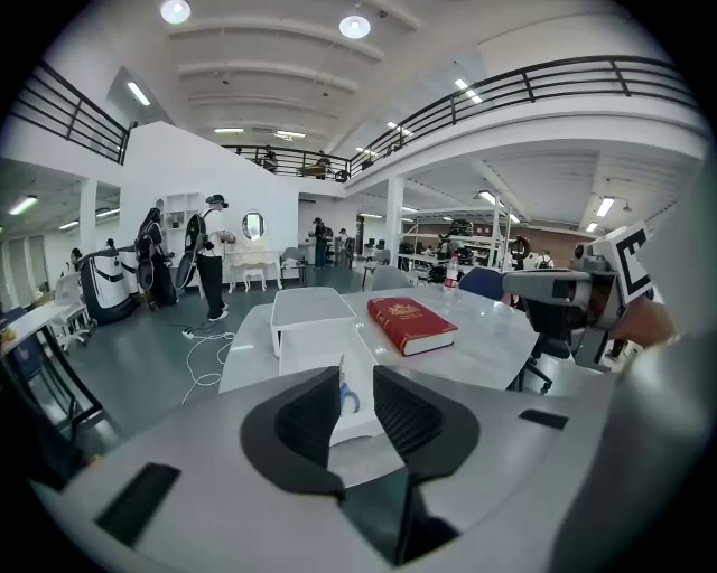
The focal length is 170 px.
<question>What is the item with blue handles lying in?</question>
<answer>The white drawer or tray</answer>
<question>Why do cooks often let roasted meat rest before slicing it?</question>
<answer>Resting helps the meat keep more of its juices when it is cut.</answer>
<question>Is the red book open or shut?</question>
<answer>Shut</answer>
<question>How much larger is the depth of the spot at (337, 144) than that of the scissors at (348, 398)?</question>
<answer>5.00 metres farther.</answer>
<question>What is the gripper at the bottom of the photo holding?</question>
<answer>Nothing</answer>
